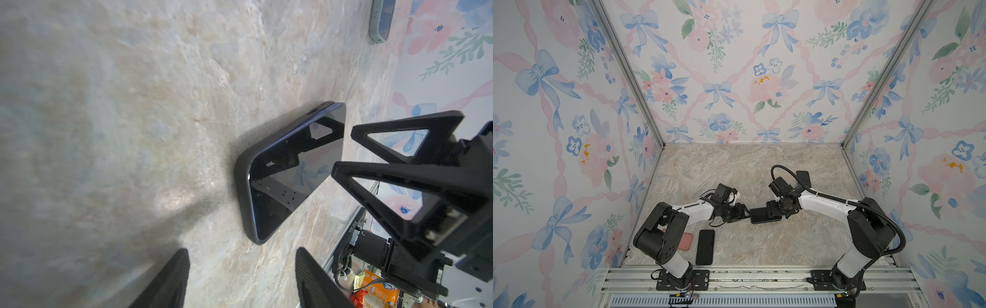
Please estimate how far the matte black phone case at [241, 184] lies ahead of the gripper tips along its pointing axis. Measure in inches. Round it. -> 1
For alignment with the matte black phone case at [241, 184], how should the TCP move across and up or down in its own frame in inches? Round it. -> 0 right / 1 up
